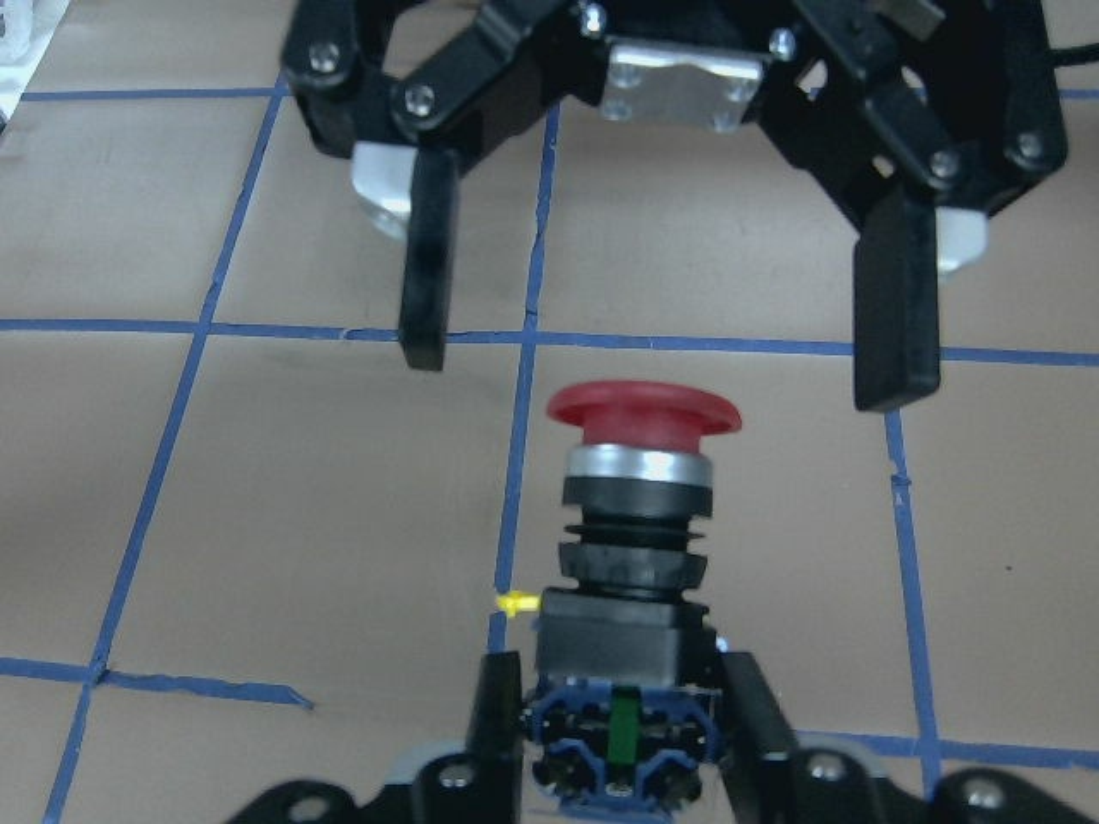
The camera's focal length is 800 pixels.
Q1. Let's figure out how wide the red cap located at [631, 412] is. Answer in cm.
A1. 1.2 cm.

